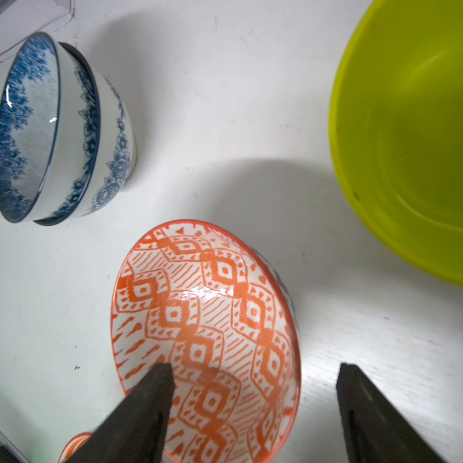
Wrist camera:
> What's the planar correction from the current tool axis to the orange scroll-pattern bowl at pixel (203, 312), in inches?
Move the gripper 1.3 inches left and 1.3 inches down.
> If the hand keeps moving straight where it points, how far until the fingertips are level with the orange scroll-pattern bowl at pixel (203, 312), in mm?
68 millimetres forward.
